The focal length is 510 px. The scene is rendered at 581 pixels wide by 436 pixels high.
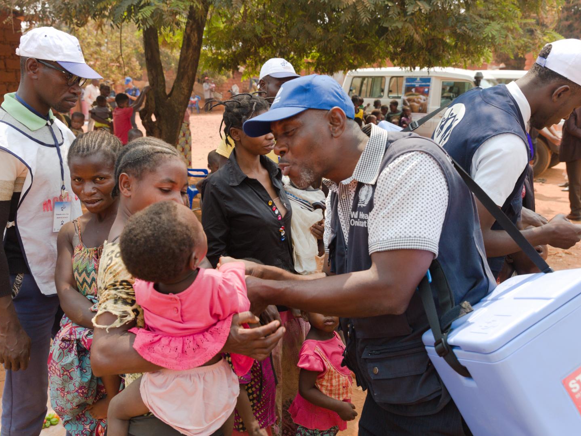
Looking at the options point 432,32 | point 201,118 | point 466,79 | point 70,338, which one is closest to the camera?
point 70,338

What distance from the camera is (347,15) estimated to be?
6643 millimetres

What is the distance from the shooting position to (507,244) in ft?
7.40

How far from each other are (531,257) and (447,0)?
5.88 m

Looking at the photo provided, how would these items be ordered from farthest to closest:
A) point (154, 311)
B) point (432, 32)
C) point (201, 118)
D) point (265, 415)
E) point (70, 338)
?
point (201, 118) > point (432, 32) > point (265, 415) > point (70, 338) > point (154, 311)

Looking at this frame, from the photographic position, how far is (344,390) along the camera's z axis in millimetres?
2867

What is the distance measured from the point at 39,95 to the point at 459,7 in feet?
20.4

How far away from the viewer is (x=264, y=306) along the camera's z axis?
181 centimetres

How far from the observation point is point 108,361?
1651 millimetres

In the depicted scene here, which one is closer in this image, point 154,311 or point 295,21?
point 154,311

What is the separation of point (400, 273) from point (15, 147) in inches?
75.3

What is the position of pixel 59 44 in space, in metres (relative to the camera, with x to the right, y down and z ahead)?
(-1.15, -0.86, 2.49)

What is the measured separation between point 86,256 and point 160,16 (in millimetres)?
4162

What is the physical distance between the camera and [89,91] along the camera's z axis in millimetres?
17631

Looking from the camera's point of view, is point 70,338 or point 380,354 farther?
point 70,338

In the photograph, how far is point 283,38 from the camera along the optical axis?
8.26 metres

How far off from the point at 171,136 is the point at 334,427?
5.77 metres

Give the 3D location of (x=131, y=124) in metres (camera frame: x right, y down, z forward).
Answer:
(-3.13, -1.83, 9.91)

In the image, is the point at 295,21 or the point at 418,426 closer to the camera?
the point at 418,426

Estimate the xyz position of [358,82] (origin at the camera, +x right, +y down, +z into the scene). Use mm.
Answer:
(1948, -3858, 14434)

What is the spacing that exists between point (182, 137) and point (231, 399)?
8749 mm

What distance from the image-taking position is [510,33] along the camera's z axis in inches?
301

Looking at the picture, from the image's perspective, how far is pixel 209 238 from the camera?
2.65 m
